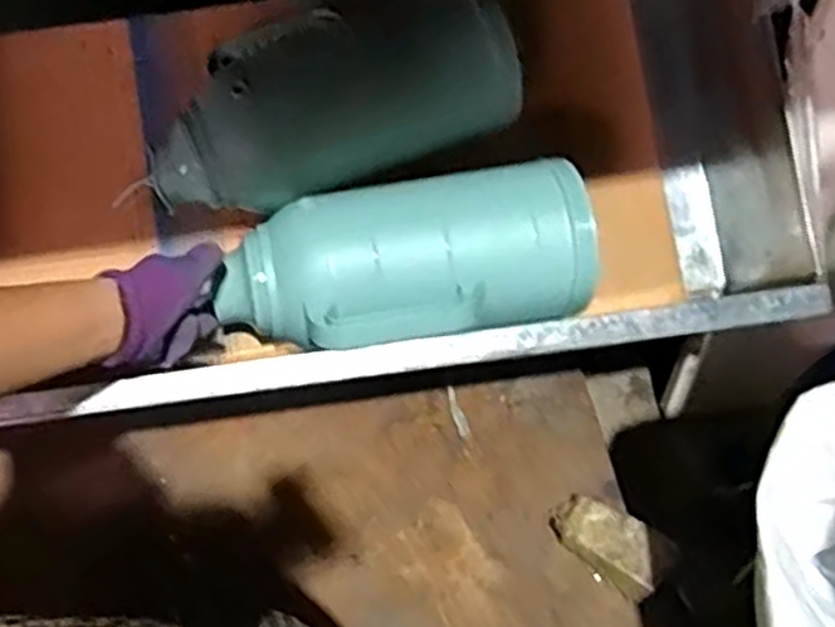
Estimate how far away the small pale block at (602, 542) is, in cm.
89.2
